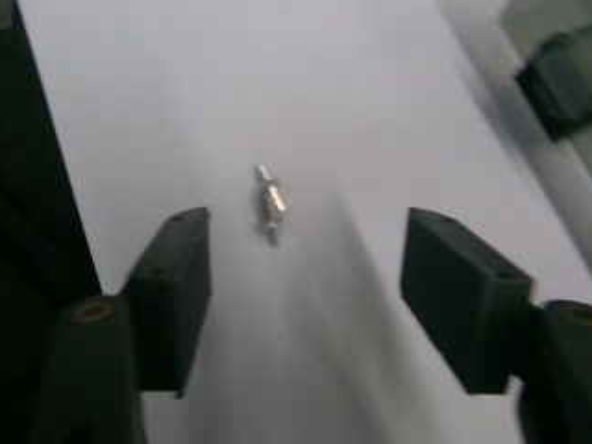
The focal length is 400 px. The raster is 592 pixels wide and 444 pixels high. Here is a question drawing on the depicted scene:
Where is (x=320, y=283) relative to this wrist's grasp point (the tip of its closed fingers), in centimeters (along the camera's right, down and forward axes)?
(0.7, 1.2, 2.1)

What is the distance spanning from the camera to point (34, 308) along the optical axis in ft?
0.533

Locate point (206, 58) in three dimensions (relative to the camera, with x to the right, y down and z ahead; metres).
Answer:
(-0.034, -0.062, 0.149)

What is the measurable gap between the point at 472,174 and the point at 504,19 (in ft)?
0.193

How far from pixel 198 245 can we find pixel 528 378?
0.066 meters

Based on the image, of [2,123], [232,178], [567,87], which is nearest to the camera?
[567,87]

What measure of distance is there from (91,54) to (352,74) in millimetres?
101

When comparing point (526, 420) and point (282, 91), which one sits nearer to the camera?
point (526, 420)

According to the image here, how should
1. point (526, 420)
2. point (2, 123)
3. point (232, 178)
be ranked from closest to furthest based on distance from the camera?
point (526, 420), point (232, 178), point (2, 123)

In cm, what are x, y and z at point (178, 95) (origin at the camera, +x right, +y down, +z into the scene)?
(-4.4, -4.7, 14.7)

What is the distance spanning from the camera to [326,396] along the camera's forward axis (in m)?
0.128

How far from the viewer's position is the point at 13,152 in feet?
0.657

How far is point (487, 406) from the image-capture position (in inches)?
4.98

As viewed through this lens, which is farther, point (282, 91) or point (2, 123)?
point (2, 123)

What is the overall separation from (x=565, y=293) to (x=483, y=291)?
0.265ft

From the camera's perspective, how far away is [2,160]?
7.84 inches

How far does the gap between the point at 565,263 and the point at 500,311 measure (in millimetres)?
80

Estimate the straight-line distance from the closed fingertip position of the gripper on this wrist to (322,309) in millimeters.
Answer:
30

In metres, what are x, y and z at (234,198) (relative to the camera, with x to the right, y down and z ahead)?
(-0.022, -0.008, 0.140)

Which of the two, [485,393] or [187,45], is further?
[187,45]

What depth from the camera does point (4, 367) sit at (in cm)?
14.8

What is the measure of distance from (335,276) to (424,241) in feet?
0.160

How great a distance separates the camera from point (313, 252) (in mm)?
136

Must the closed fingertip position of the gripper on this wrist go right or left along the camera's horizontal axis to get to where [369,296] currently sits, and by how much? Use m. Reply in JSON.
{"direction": "right", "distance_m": 0.022}

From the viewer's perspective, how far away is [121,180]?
0.142 meters

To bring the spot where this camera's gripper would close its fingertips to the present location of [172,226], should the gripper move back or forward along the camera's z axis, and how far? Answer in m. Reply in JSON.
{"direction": "back", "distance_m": 0.022}

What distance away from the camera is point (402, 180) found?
5.48 inches
